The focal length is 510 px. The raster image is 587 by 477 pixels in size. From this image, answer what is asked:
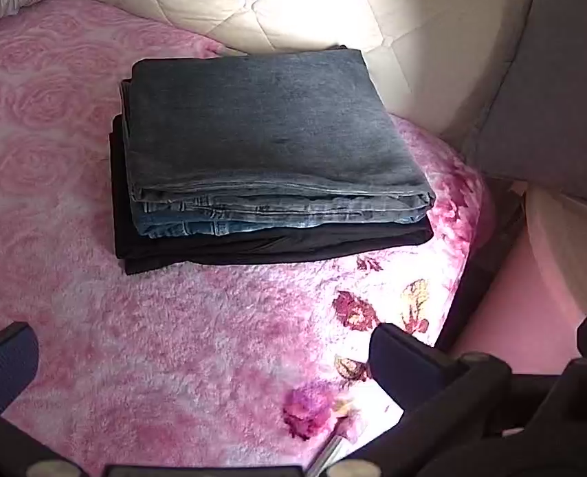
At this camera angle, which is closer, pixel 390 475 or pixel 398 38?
pixel 390 475

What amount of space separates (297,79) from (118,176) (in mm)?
236

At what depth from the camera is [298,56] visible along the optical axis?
610 millimetres

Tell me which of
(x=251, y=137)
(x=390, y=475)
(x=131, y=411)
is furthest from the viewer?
(x=251, y=137)

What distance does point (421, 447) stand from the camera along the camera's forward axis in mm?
73

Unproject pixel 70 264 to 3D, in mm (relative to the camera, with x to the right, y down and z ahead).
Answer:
(-201, 26, 438)

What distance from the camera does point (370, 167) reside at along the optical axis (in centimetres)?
53.0

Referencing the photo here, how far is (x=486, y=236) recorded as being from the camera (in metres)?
0.736

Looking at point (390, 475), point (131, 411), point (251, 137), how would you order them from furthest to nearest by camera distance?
point (251, 137) > point (131, 411) > point (390, 475)

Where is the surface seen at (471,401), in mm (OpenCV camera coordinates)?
(33, 29, 86)

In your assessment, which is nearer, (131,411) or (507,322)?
(131,411)

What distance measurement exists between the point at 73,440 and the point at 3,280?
163mm

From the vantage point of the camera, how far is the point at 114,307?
0.425 meters

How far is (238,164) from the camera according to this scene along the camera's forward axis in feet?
1.602

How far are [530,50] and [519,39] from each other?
18mm

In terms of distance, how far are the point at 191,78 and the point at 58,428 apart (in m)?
0.393

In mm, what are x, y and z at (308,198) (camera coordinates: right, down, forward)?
(14, -38, 491)

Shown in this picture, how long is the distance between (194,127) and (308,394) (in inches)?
11.07

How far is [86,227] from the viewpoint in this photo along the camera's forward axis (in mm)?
465

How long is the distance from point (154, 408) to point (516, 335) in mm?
501

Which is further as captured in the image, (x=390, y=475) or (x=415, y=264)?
(x=415, y=264)

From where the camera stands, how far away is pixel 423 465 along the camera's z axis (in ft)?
0.235

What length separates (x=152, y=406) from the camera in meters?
0.382
